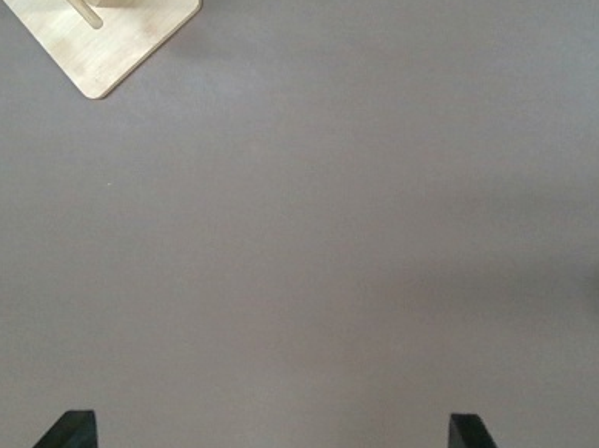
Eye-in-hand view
The 3D distance between the spot at pixel (222, 267) and the spot at pixel (402, 397) comes to 25cm.
Relative to the camera, the spot at pixel (316, 82) sits at a depth of 62cm.
The camera is separated from the spot at pixel (8, 277) by 68cm.
The straight-line distance between the spot at pixel (8, 277) and the spot at pixel (36, 401) is 15cm.
